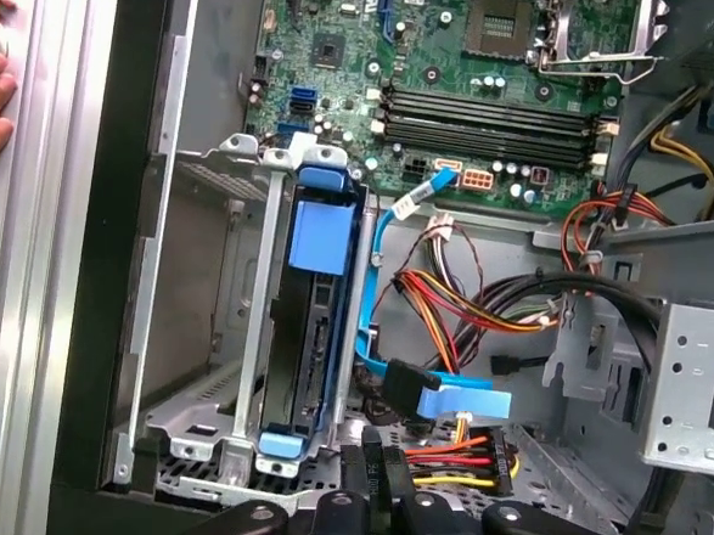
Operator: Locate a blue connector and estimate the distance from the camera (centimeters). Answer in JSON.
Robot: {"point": [459, 400], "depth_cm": 14.1}
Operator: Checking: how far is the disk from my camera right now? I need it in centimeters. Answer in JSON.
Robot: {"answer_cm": 19.2}
